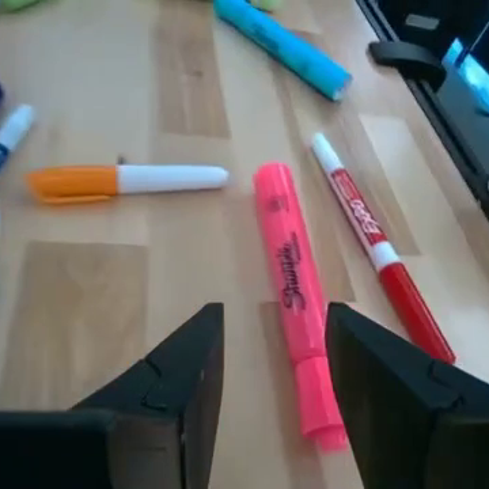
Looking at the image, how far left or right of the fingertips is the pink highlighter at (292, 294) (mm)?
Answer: Right 10 millimetres.
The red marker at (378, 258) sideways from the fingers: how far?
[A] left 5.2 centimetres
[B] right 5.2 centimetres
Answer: [B]
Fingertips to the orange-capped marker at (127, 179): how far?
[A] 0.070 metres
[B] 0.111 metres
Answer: [B]
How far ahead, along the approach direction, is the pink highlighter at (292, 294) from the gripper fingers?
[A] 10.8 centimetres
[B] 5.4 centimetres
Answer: [B]
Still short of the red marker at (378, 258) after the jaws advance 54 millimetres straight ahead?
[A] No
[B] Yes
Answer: [B]
